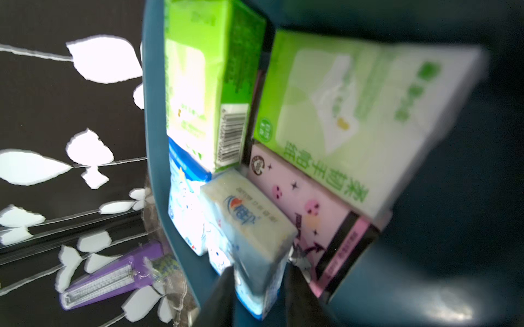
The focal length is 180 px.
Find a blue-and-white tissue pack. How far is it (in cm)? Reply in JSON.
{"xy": [250, 226], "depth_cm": 8.6}
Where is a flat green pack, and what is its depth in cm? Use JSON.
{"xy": [354, 112], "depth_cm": 6.5}
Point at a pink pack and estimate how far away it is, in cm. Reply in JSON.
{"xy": [312, 209], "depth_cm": 8.3}
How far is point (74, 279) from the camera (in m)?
0.524
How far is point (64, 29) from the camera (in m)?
0.242
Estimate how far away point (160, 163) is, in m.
0.169
